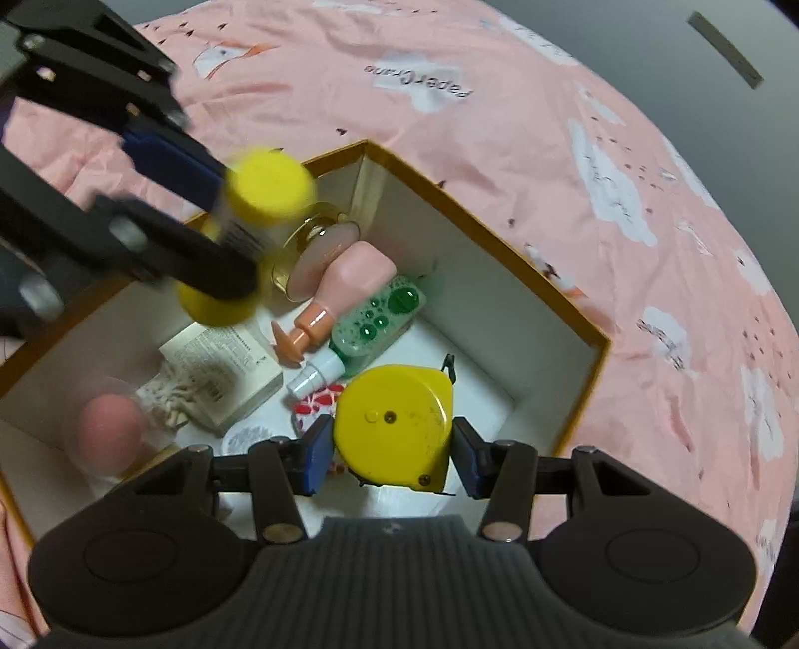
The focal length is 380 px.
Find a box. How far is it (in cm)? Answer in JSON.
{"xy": [550, 295], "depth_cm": 21.7}
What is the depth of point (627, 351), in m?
0.393
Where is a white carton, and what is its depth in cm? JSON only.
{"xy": [220, 370], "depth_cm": 21.9}
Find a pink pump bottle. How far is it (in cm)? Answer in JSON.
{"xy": [345, 285], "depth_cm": 26.2}
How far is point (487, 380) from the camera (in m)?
0.297
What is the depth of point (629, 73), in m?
1.158
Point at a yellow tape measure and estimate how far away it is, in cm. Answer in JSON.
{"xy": [395, 425], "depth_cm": 12.4}
